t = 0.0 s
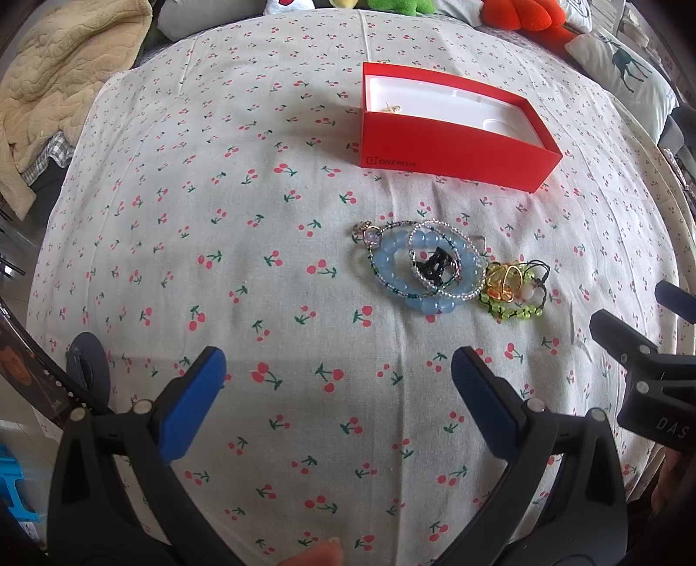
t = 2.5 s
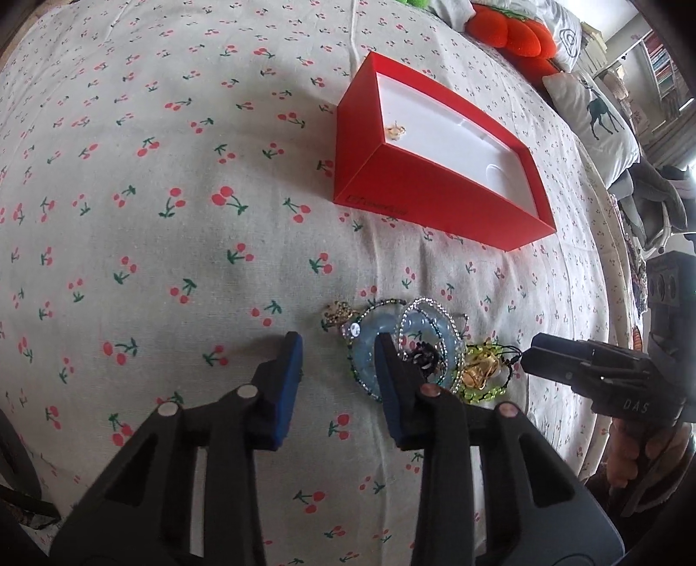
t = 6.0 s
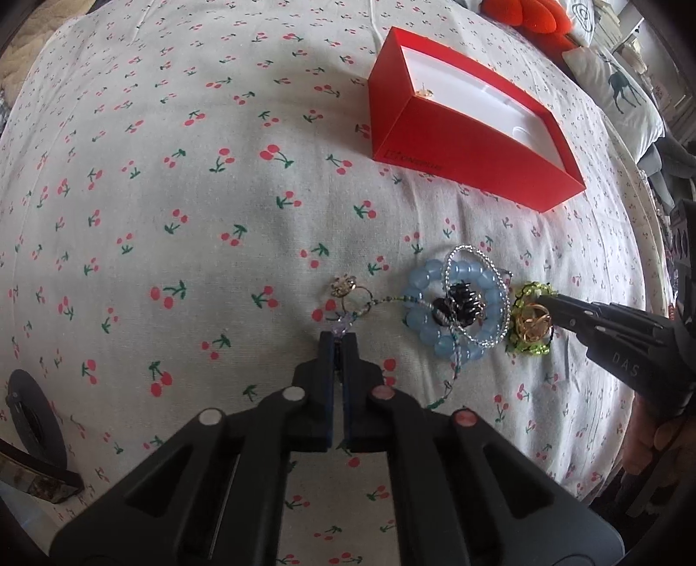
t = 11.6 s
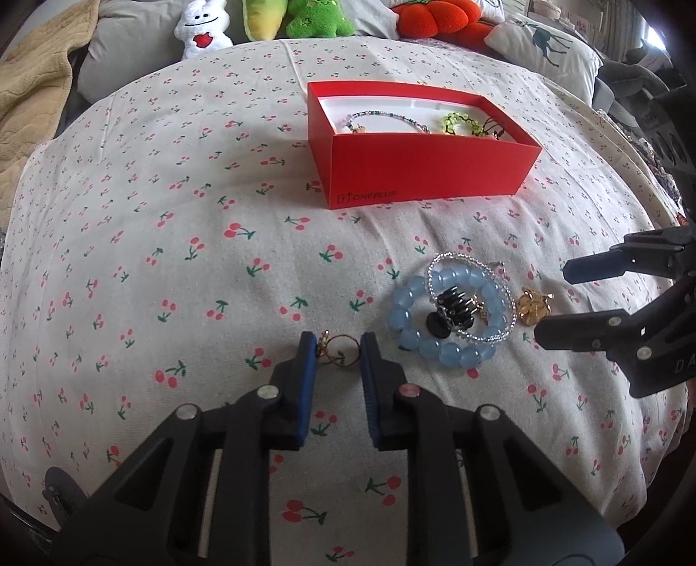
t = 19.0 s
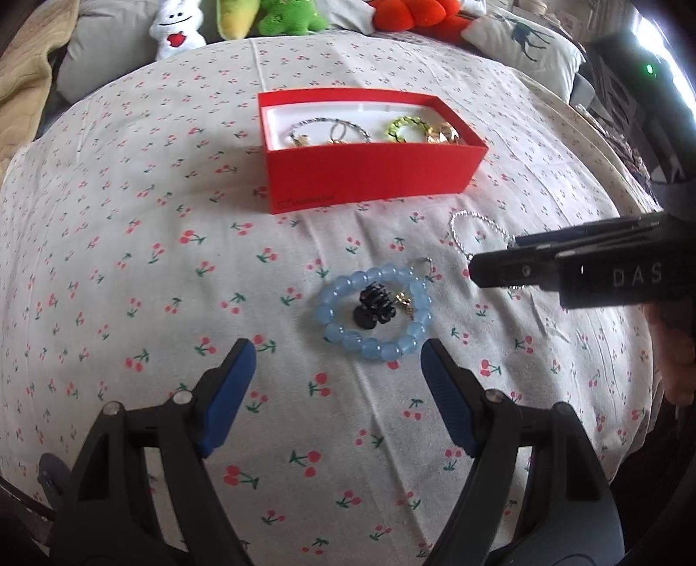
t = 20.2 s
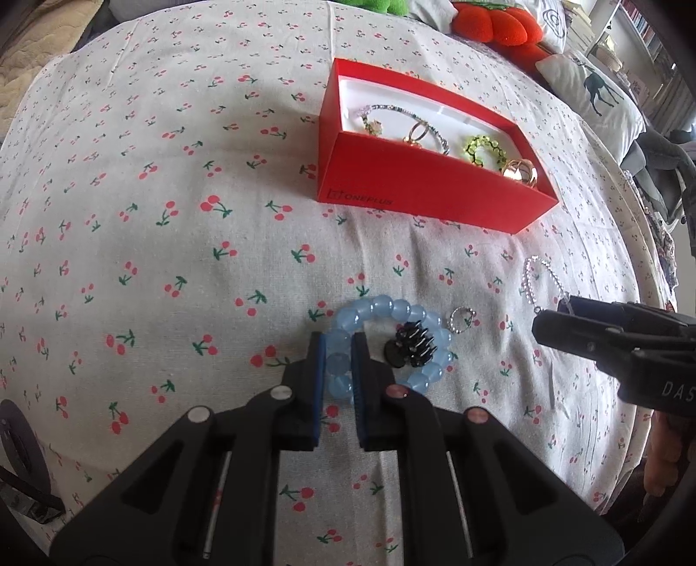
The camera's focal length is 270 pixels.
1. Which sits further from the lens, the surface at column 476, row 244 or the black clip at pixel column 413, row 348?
the surface at column 476, row 244
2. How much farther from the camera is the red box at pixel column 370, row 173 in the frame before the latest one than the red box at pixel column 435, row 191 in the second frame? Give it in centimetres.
4.4cm
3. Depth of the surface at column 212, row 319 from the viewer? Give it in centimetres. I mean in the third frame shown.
10.9cm
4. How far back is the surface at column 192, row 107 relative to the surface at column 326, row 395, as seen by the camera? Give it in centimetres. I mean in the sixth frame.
5.0cm
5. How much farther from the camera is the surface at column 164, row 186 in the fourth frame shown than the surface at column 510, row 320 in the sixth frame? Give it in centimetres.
2.4cm
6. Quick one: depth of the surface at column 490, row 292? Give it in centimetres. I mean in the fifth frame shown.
17.2cm
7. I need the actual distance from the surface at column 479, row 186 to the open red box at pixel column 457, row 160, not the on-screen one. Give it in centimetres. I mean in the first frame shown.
3.3cm
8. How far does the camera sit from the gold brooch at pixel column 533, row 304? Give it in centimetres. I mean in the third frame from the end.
13.4cm
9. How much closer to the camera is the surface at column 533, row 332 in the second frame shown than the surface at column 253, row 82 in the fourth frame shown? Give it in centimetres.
8.2cm
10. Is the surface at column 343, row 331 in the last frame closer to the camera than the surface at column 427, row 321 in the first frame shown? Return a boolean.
true
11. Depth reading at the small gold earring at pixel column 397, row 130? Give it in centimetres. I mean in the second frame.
13.7cm
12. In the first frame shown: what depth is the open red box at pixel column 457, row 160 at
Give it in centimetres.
18.5cm
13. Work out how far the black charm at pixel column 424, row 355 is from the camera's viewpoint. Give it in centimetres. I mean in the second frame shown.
13.4cm
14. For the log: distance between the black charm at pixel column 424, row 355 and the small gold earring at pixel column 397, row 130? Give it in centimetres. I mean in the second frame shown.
12.8cm
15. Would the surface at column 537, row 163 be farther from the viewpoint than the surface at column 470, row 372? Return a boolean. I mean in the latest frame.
true
